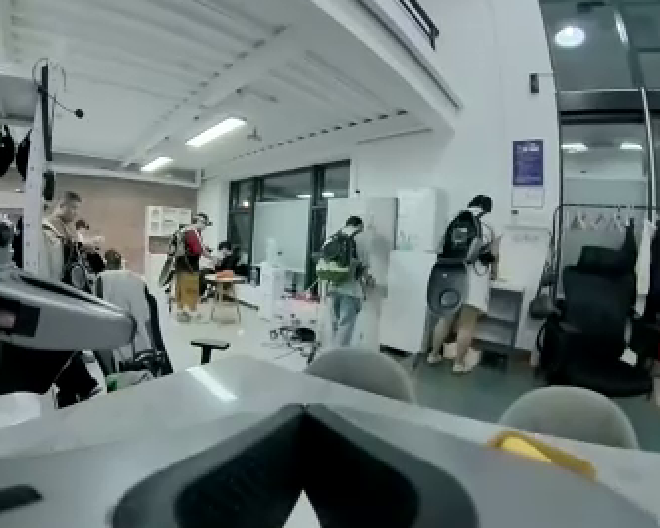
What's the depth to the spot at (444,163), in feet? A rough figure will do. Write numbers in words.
ten feet
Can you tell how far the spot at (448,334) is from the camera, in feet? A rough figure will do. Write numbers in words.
eight feet
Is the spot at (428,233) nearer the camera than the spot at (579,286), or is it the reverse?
the spot at (579,286)
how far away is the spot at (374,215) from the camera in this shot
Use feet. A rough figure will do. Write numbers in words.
ten feet
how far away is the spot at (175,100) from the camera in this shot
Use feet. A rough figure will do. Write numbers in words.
nine feet
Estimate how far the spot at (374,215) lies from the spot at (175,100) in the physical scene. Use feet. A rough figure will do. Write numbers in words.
eight feet
